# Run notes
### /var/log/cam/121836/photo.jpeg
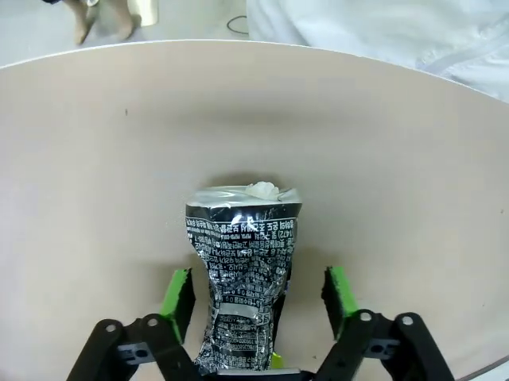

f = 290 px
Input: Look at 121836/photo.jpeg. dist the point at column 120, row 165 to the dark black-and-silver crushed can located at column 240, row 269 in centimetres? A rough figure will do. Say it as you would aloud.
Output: Ten centimetres
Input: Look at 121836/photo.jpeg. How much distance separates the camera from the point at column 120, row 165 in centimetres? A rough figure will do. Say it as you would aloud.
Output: Sixteen centimetres
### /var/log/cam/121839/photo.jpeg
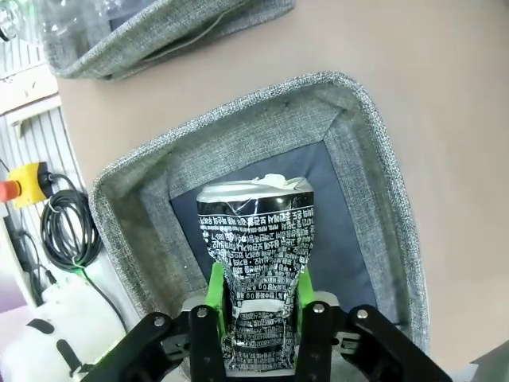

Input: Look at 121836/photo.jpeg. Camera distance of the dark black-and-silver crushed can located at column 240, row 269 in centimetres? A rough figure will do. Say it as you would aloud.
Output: Twelve centimetres
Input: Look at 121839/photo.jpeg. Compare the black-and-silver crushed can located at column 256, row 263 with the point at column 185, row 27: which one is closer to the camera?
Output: The black-and-silver crushed can located at column 256, row 263
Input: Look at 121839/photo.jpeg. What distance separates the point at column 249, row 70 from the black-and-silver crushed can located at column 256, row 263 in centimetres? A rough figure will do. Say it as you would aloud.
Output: Twenty centimetres
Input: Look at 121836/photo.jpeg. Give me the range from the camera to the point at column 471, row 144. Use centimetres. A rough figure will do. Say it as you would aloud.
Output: Seventeen centimetres
